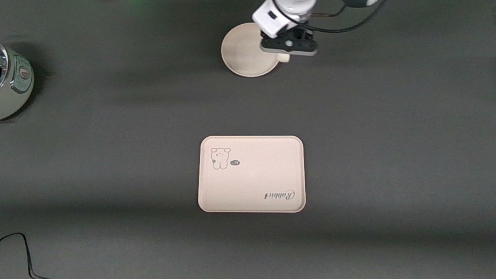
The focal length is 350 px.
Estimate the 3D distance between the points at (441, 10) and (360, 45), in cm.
31.1
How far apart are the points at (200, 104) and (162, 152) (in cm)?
18.6
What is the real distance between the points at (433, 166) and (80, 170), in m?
1.03
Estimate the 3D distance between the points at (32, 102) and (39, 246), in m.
0.44
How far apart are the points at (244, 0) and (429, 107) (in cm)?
68.8
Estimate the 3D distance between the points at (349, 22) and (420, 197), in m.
0.58
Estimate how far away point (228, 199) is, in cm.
100.1
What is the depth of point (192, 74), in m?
1.15
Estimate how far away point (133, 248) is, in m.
0.97
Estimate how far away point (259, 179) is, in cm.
101.8
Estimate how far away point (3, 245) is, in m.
0.99
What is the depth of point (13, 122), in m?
1.12
